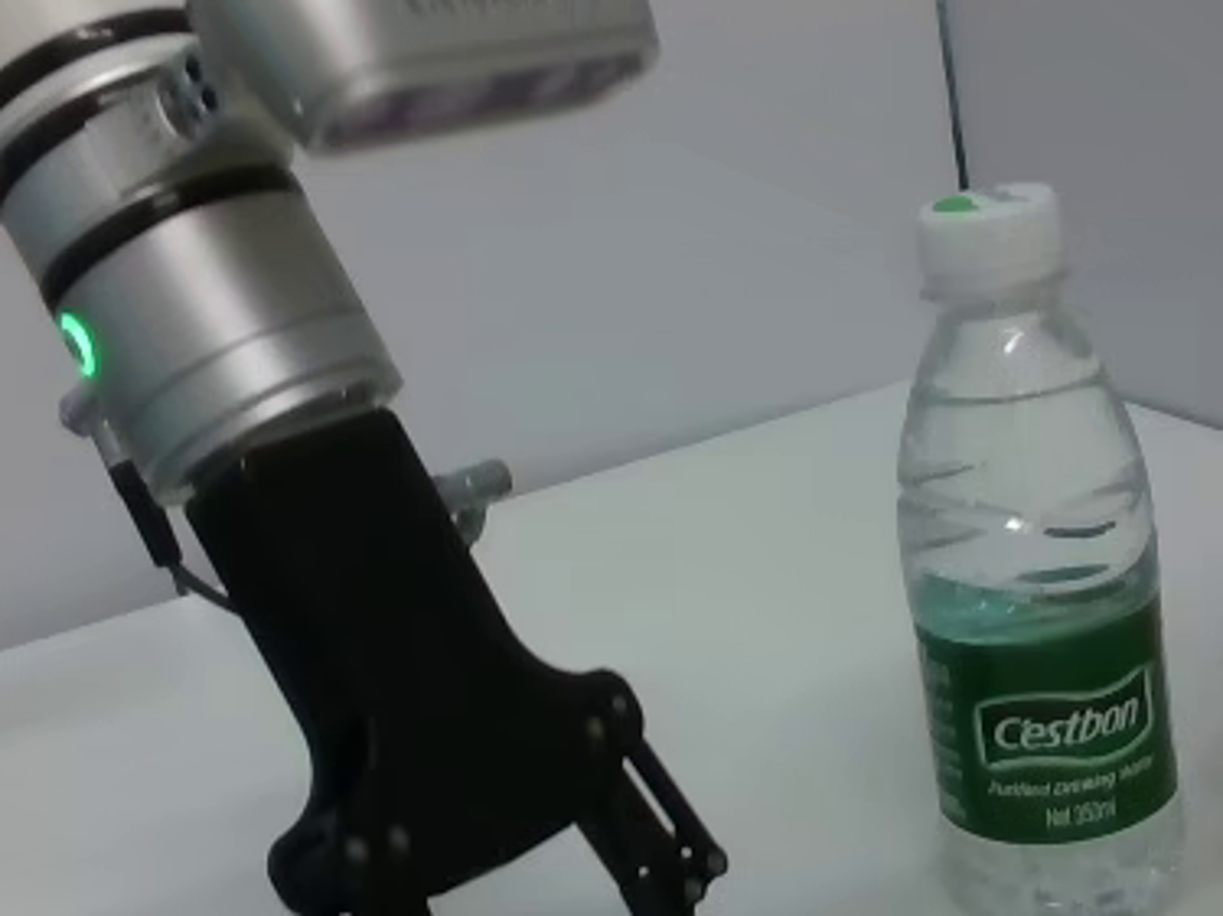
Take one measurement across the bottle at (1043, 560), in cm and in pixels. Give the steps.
Real span ≈ 5.7 cm
Opposite edges: (908, 578), (1154, 547)
Span in the image = √((1154 − 908)² + (578 − 547)²) = 248 px
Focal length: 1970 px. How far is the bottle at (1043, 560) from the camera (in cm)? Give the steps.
Depth = focal length × real span / span in the image = 1970 × 5.7 / 248 = 45.3 cm
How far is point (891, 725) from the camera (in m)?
0.621
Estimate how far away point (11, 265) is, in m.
0.804
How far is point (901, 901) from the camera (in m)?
0.521
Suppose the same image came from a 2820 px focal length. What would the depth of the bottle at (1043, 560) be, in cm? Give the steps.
Depth = focal length × real span / span in the image = 2820 × 5.7 / 248 = 64.8 cm
